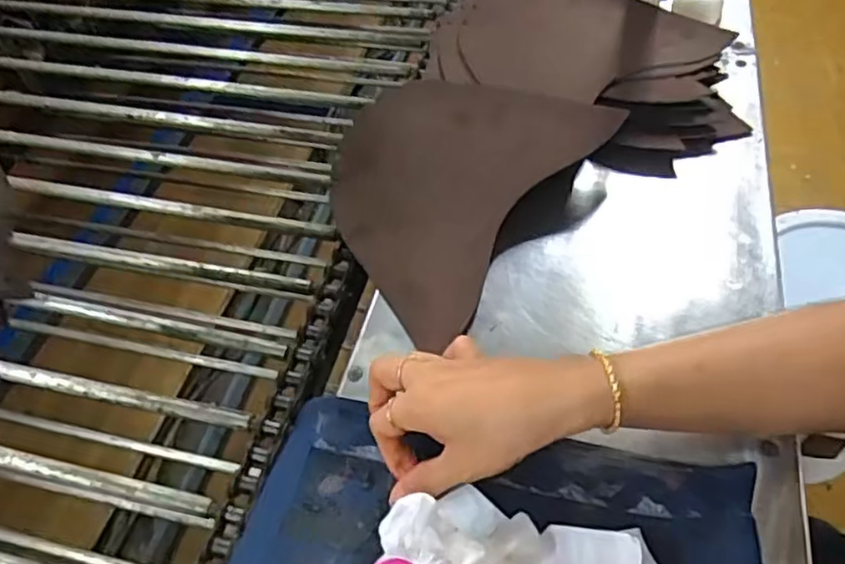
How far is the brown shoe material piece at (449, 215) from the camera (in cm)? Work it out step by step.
Endpoints: (598, 105), (415, 348)
Actual span ≈ 26.0 cm
Apparent span = √((598 - 415)² + (348 - 105)²) = 304 px
Focal length ≈ 660 px
Distance from the camera = focal length · actual span / apparent span = 660 · 26.0 / 304 = 56.4 cm
